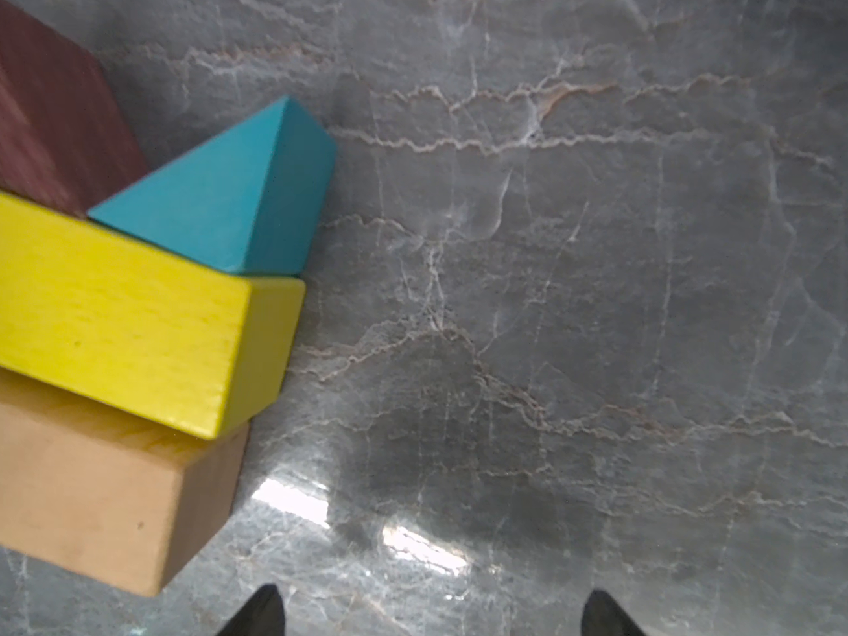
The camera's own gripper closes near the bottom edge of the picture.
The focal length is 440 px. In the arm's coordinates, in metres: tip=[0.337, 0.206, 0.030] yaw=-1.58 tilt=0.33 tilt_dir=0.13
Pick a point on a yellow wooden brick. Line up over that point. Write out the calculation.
Yellow wooden brick: pixel (48, 295)
Spot straight below the gripper: (431, 562)
Offset right in the image ≈ -0.069 m
Offset up in the image ≈ 0.063 m
Image right, in the arm's axes = (cos(yaw), sin(yaw)) = (cos(-1.58), sin(-1.58)) = (-0.009, -1.000)
Image up, in the arm's axes = (-sin(yaw), cos(yaw)) = (1.000, -0.009)
Move = offset right · image right + offset up · image up = -0.069 · (-0.009, -1.000) + 0.063 · (1.000, -0.009) = (0.064, 0.068) m
Target = tip + move = (0.337, 0.206) + (0.064, 0.068) = (0.401, 0.274) m
Distance to move = √(0.064² + 0.068²) = 0.093 m
Already lined up (within 0.02 m)? 0.093 ≥ 0.02, so no
